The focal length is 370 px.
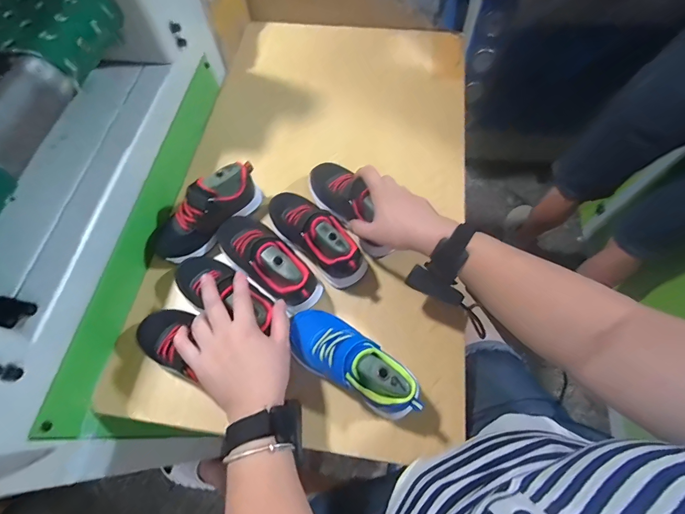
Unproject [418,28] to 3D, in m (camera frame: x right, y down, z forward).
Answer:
(0.159, -0.482, 0.763)

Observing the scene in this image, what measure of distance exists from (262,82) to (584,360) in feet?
2.219

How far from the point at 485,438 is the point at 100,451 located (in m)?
0.491

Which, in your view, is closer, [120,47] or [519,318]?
[519,318]

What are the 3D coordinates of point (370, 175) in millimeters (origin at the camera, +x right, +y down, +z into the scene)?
(37, -110, 488)

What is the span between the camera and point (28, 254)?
425 millimetres

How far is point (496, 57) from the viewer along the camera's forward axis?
1015 mm

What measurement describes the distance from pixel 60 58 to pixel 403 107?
1.617ft

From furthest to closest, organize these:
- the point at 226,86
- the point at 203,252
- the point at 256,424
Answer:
the point at 226,86
the point at 203,252
the point at 256,424

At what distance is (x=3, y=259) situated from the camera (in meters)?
0.416

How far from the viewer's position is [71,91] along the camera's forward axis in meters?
0.439

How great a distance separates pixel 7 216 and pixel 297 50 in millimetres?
575

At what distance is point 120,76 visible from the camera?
55.1cm

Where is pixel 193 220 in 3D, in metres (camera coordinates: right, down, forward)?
(-0.213, -0.054, 0.522)

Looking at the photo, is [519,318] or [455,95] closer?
[519,318]

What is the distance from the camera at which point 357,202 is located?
1.650 ft

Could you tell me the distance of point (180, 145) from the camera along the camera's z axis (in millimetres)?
603

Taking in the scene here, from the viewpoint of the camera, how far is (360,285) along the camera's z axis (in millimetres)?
535

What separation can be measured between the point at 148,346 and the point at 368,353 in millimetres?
280

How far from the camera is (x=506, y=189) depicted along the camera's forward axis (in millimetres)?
1426

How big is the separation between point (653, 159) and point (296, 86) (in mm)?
749

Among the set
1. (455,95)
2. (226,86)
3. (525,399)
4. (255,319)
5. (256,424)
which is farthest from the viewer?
(226,86)
